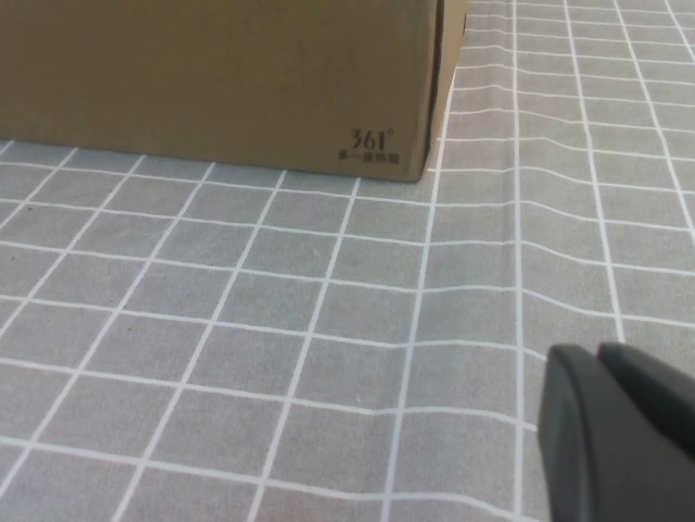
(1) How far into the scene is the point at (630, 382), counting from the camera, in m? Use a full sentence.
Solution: From the viewpoint of this photo, the point at (630, 382) is 0.090 metres away.
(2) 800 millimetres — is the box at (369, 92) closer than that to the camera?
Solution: Yes.
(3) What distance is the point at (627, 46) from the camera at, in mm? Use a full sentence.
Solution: In this image, the depth of the point at (627, 46) is roughly 566 millimetres.
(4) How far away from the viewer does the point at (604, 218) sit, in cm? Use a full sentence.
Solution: The estimated depth of the point at (604, 218) from the camera is 37.6 centimetres.
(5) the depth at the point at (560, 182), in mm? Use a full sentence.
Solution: The z-distance from the camera to the point at (560, 182) is 404 millimetres.
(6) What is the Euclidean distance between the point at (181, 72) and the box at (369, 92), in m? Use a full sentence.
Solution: The distance from the point at (181, 72) to the box at (369, 92) is 0.110 metres.
